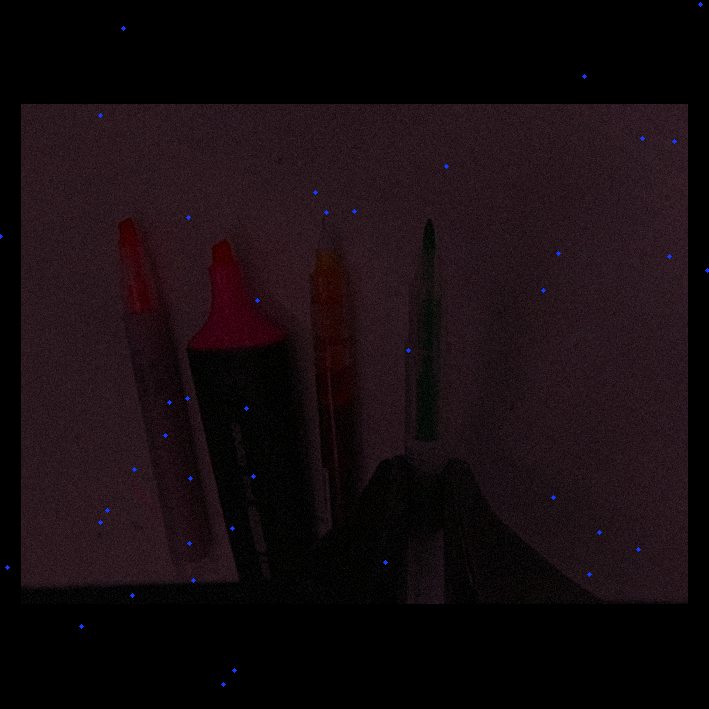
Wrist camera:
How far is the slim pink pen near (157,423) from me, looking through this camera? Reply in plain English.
That's 189 millimetres.
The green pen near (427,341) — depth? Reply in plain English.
The green pen near (427,341) sits about 147 millimetres away.
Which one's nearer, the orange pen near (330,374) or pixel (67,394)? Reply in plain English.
Pretty sure it's the orange pen near (330,374).
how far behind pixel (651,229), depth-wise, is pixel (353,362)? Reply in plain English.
Around 32 millimetres, I think.
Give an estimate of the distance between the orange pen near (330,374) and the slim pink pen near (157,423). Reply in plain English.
I get 55 millimetres.
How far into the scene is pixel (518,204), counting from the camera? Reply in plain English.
Pixel (518,204) sits about 151 millimetres away.
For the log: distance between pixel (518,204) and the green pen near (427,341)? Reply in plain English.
About 40 millimetres, straight-line.
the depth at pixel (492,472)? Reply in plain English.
It's roughly 168 millimetres from the lens.
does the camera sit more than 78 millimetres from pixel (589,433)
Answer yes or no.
Yes
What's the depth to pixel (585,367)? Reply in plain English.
Maybe 154 millimetres.
